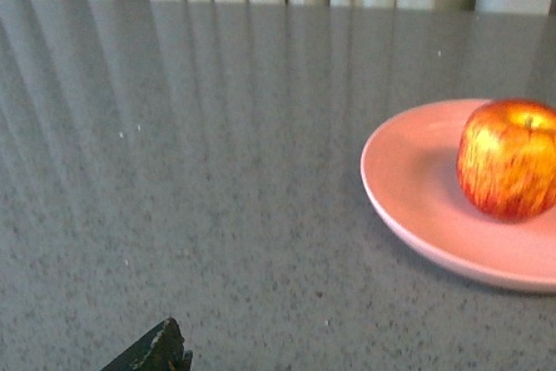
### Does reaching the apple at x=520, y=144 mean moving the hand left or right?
Right

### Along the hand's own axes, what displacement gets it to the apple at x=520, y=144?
Right 92 mm; down 32 mm; forward 182 mm

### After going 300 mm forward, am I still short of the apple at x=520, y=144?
No

